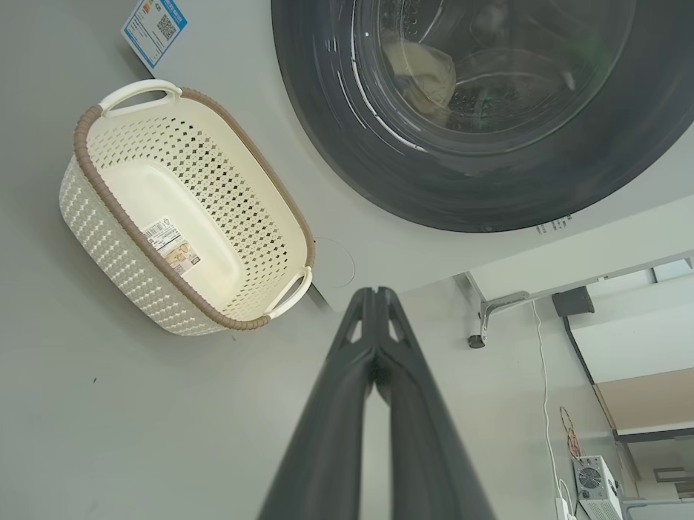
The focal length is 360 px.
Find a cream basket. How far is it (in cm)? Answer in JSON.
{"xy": [184, 218], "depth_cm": 56.6}
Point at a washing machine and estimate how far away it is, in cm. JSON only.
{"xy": [474, 118], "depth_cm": 51.6}
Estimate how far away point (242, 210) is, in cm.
58.7
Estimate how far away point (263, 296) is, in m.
0.523
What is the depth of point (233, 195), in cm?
57.7
